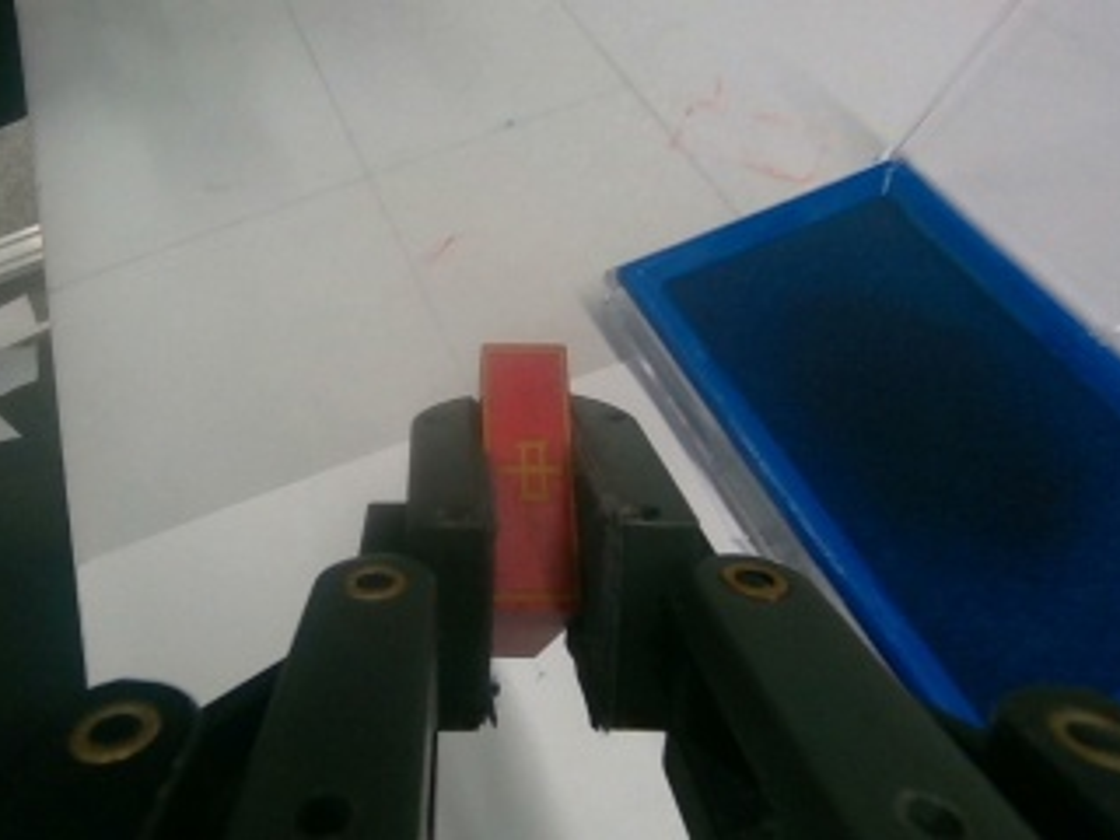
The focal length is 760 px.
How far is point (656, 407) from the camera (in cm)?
18.7
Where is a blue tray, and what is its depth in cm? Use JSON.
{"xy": [918, 439], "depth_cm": 16.0}
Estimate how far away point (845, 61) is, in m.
0.243
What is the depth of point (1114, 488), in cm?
14.9
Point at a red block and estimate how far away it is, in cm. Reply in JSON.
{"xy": [526, 491], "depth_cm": 9.0}
